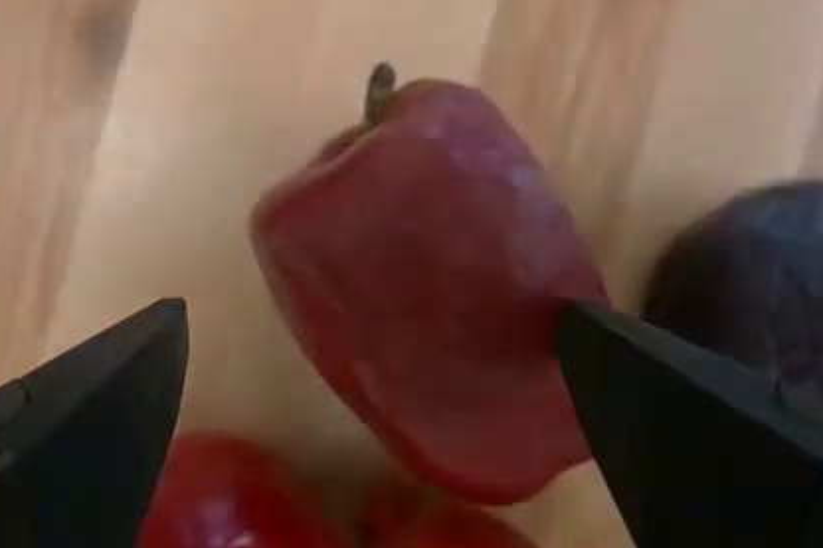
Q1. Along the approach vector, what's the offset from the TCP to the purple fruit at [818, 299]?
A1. 12 mm.

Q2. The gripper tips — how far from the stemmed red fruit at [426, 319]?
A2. 7 mm.

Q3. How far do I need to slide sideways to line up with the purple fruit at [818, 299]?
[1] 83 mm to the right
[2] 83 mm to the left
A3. [1] 83 mm to the right

